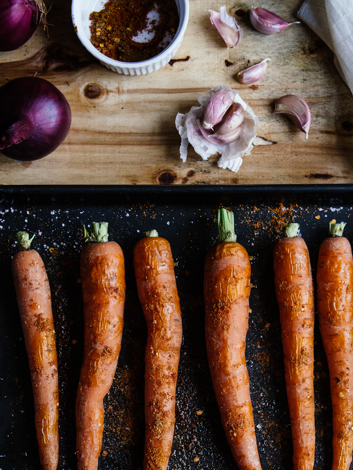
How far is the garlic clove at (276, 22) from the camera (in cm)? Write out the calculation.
Edges: (253, 6), (296, 23)
Real span ≈ 3.6 cm
Span in the image = sqrt((296 - 253)^2 + (23 - 6)^2) = 46 px
Focal length ≈ 980 px
Depth = focal length * real span / span in the image = 980 * 3.6 / 46 = 76.7 cm
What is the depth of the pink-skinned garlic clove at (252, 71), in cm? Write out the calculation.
Edges: (236, 77), (270, 59)
Real span ≈ 3.0 cm
Span in the image = sqrt((270 - 236)^2 + (77 - 59)^2) = 38 px
Depth = focal length * real span / span in the image = 980 * 3.0 / 38 = 77.4 cm
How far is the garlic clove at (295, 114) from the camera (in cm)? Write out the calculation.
Edges: (276, 99), (309, 129)
Real span ≈ 3.4 cm
Span in the image = sqrt((309 - 276)^2 + (129 - 99)^2) = 45 px
Depth = focal length * real span / span in the image = 980 * 3.4 / 45 = 74.0 cm
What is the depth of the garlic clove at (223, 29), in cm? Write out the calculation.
Edges: (210, 10), (234, 46)
Real span ≈ 3.4 cm
Span in the image = sqrt((234 - 210)^2 + (46 - 10)^2) = 43 px
Depth = focal length * real span / span in the image = 980 * 3.4 / 43 = 77.5 cm
